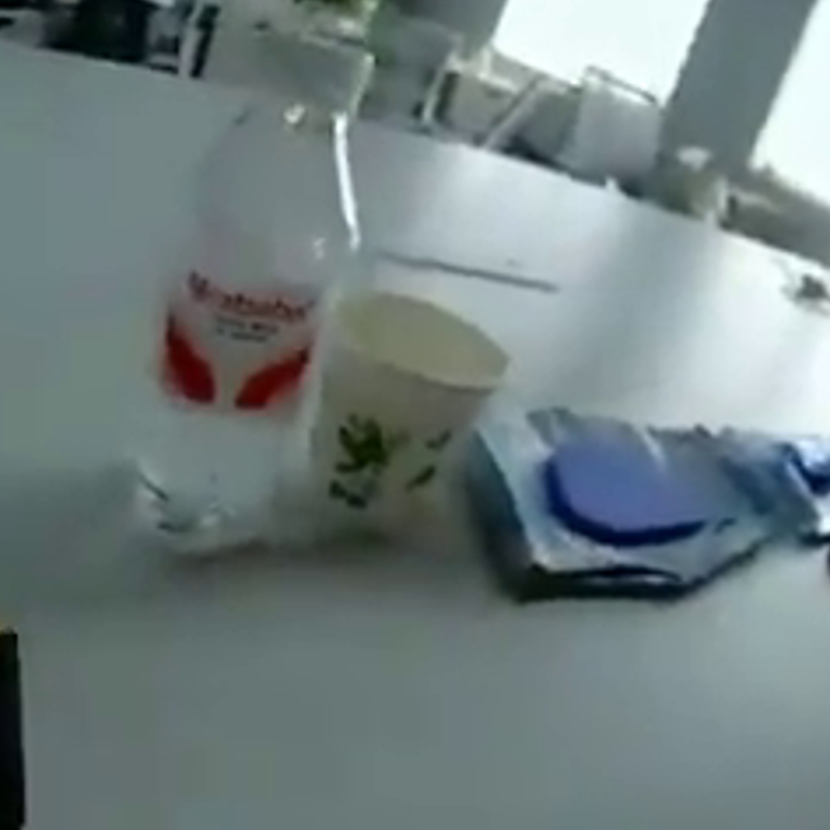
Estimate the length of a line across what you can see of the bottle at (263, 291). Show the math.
True size ≈ 4.8 cm
Edge pixels: (176, 269), (328, 309)
Size in the image = √((328 − 176)² + (309 − 269)²) = 157 px
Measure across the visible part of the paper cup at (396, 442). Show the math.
True size ≈ 9.4 cm
Edge pixels: (377, 523), (430, 301)
Size in the image = √((430 − 377)² + (523 − 301)²) = 228 px
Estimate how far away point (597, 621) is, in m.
0.288
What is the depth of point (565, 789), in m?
0.203
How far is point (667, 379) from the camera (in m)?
0.576
